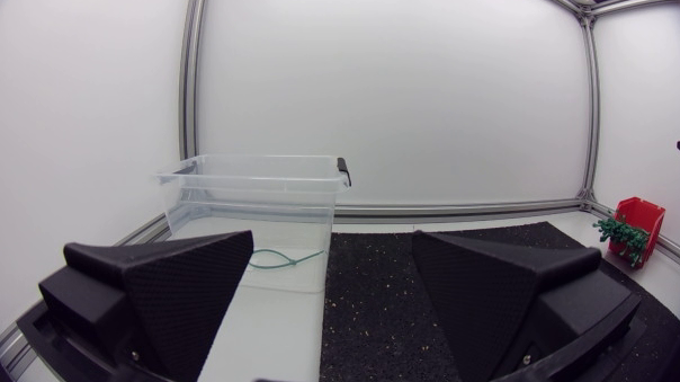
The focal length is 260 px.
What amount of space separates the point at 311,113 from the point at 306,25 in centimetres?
22.2

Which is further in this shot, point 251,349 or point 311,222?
point 311,222

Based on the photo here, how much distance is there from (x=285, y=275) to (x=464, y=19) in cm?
72.7

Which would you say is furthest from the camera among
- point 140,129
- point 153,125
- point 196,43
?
point 196,43

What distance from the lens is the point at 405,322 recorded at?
0.908 feet

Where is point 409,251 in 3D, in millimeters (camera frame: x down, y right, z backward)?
(114, 128, -452)

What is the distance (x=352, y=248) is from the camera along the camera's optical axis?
1.527 ft

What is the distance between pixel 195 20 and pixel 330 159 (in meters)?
0.522

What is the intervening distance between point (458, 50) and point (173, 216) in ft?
2.347

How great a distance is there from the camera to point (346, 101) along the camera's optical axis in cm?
57.5

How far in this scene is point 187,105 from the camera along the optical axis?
53.4cm

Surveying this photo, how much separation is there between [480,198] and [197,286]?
73.4cm

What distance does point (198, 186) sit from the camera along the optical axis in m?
0.287

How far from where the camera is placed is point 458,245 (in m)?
0.080

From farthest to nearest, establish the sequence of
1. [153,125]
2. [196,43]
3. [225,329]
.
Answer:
1. [196,43]
2. [153,125]
3. [225,329]

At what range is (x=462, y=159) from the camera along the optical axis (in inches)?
24.36

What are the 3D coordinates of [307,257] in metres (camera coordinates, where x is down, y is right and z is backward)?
(0.118, -0.056, -0.439)

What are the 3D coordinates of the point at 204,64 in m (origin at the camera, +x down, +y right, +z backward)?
(-0.324, -0.356, -0.540)

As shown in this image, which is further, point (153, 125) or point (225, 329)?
point (153, 125)

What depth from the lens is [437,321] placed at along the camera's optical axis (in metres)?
0.272

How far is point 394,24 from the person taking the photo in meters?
0.515

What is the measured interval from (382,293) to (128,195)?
490mm

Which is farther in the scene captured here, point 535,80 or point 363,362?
point 535,80
